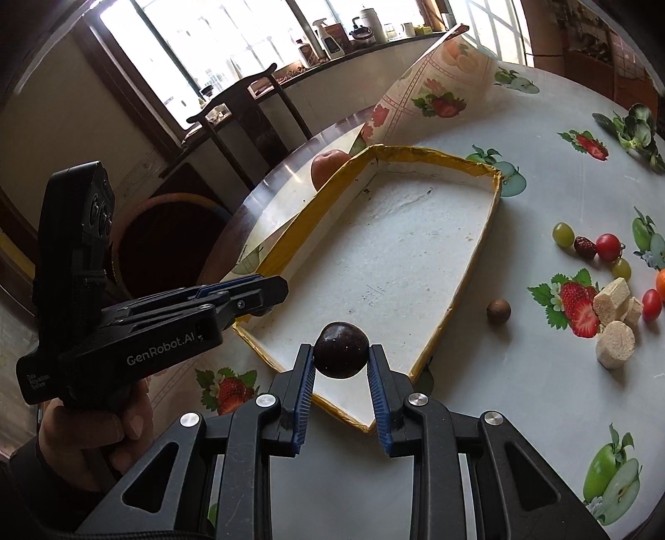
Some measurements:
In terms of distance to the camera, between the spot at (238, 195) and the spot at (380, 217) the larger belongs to the spot at (238, 195).
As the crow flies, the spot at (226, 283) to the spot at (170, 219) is 1162 millimetres.
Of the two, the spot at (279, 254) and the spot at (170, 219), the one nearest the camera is the spot at (279, 254).
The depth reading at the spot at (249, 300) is 148 millimetres.
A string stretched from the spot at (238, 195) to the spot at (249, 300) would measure 1157 millimetres.
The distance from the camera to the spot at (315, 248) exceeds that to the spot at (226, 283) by 142 millimetres.
